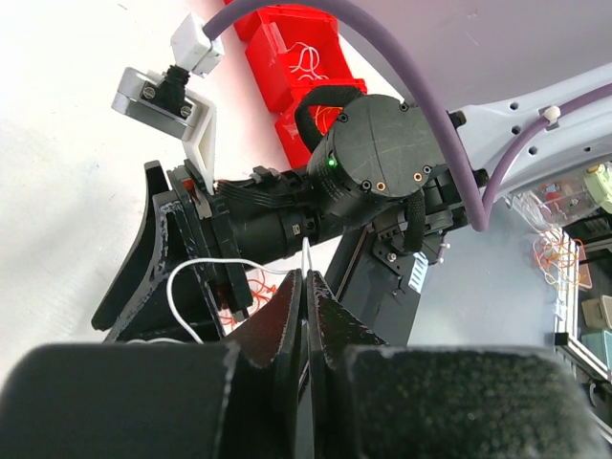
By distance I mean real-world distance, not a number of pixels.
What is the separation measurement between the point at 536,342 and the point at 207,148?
78.9 centimetres

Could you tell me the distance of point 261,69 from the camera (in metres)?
0.533

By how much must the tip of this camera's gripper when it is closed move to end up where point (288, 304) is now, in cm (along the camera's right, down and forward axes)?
(-0.4, 0.2, -4.6)

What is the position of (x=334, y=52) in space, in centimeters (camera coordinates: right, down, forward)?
(4.2, -30.3, 61.6)

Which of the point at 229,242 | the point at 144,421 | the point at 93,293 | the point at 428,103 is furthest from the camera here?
the point at 93,293

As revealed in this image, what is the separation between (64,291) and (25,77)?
231mm

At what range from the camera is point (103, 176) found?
40.4 centimetres

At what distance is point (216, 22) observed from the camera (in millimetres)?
193

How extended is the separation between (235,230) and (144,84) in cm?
9.0

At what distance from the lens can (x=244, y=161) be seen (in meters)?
0.505

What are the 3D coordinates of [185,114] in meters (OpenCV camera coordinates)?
(-0.065, -0.064, 0.197)

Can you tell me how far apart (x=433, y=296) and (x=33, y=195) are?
22.07 inches

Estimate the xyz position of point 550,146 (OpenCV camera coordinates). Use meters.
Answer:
(0.165, -0.061, 0.254)

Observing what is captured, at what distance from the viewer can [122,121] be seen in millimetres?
432

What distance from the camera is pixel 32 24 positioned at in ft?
1.344

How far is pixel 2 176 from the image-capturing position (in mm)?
355

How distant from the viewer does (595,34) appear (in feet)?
1.928

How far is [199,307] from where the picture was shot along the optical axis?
22.3 centimetres

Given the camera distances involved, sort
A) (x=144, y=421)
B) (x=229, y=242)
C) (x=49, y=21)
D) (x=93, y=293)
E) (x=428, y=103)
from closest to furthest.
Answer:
(x=144, y=421), (x=428, y=103), (x=229, y=242), (x=93, y=293), (x=49, y=21)

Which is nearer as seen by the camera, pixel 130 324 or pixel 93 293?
pixel 130 324

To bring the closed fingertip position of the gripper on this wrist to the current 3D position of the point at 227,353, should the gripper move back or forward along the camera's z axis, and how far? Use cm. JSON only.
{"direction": "back", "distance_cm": 11.6}

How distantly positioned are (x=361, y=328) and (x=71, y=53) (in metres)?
0.496

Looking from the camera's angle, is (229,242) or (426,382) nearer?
(426,382)

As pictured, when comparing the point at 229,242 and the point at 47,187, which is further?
the point at 47,187

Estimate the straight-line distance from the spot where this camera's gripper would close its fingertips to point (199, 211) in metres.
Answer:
0.084

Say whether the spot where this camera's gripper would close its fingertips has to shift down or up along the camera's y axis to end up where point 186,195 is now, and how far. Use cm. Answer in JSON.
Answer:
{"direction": "up", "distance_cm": 3.9}

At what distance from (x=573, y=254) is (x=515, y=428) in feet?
3.619
